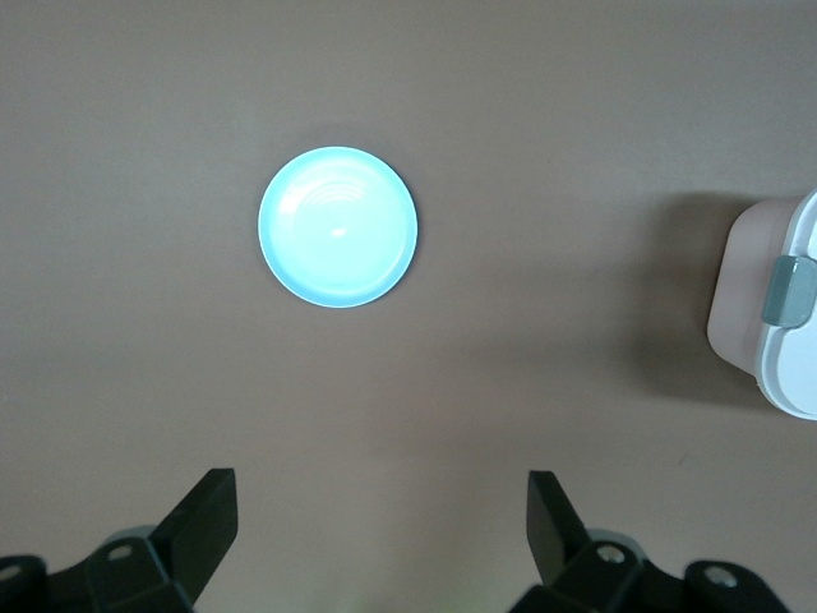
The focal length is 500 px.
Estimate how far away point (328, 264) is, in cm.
59.8
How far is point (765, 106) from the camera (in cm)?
56.3
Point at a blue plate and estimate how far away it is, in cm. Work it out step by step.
Position in the image: (338, 216)
Edges: (337, 147), (337, 307)
Size in pixels = 307 - 147 = 160 px
True size ≈ 18.5 cm
Depth = focal length × true size / size in pixels = 500 × 18.5 / 160 = 57.8 cm
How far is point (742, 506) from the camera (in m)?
0.650
